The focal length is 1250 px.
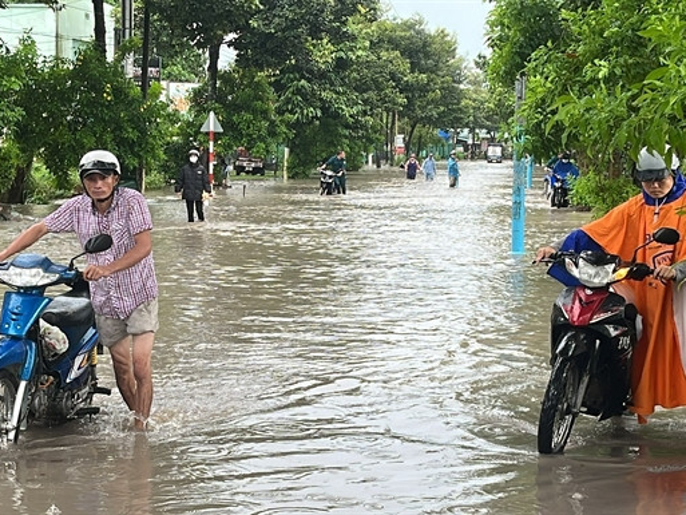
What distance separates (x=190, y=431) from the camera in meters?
7.18

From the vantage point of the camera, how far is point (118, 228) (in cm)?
684

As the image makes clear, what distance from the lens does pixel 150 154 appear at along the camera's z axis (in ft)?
94.1

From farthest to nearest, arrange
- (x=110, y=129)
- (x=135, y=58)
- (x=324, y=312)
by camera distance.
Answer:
(x=135, y=58), (x=110, y=129), (x=324, y=312)

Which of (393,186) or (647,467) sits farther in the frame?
(393,186)

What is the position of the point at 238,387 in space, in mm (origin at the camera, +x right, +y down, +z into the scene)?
(-707, 880, 8458)

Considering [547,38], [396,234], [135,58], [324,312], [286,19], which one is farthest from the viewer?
[286,19]

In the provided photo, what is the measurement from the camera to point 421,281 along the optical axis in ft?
49.1

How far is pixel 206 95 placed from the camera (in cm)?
4467

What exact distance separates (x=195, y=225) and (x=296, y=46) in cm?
2401

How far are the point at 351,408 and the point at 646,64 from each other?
5.27 meters

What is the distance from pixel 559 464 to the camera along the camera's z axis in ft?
21.1

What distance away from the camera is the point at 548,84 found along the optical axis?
12418mm

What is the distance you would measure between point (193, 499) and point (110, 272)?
4.61 feet

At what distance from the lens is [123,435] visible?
277 inches

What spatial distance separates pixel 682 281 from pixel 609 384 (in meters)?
0.68

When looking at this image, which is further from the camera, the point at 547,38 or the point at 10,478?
the point at 547,38

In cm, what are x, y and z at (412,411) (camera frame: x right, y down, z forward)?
(43, 95, 775)

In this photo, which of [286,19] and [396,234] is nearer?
[396,234]

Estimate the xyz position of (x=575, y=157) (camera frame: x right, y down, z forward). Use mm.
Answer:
(6072, -2618, 32699)

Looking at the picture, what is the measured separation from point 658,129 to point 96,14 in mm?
26679

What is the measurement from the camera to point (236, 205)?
108 ft

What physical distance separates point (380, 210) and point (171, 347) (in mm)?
21052
